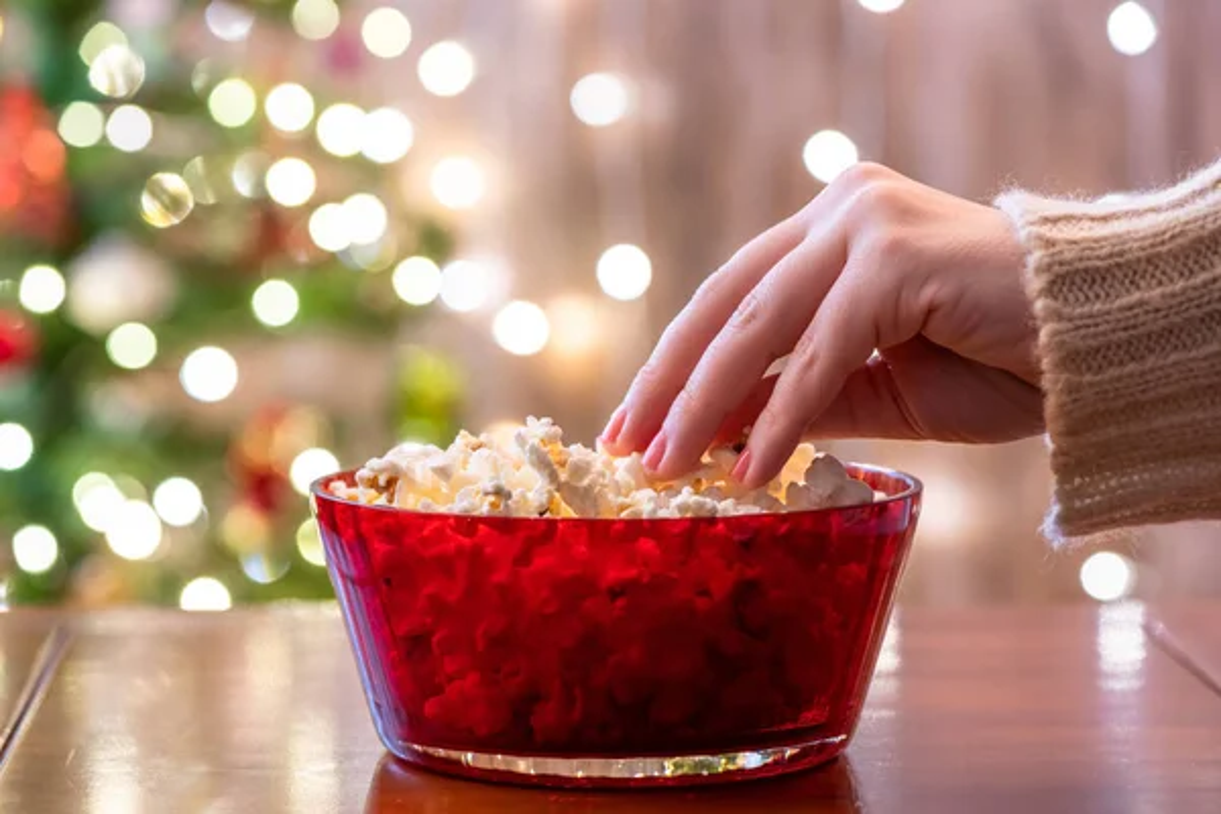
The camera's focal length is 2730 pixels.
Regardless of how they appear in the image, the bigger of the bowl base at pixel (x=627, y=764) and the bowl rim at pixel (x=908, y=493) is the bowl rim.
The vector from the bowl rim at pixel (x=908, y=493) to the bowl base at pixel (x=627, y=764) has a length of 5.1 inches.
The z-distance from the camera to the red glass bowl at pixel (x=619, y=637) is 32.9 inches.
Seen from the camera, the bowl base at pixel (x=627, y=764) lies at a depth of 33.5 inches.
